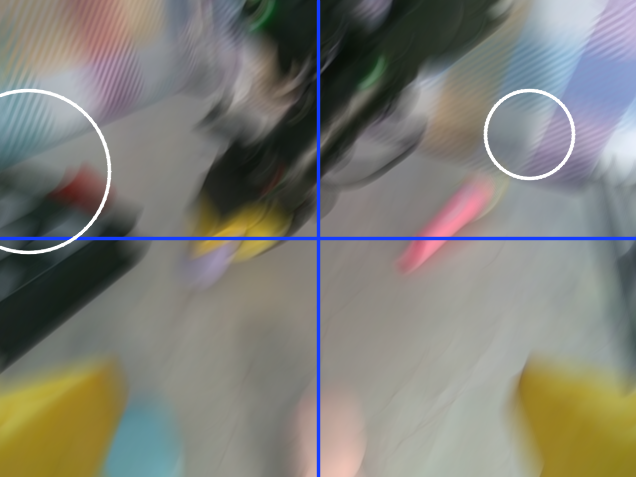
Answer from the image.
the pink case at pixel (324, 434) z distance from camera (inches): 9.4
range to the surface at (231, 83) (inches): 13.5
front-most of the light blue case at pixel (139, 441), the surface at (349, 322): light blue case at pixel (139, 441)
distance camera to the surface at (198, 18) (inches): 28.6
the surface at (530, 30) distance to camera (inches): 21.7
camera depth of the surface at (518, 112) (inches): 24.3
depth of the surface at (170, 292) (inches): 13.7
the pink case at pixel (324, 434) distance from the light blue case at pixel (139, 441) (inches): 4.3
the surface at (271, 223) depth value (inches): 13.1
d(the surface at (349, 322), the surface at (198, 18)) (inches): 26.4
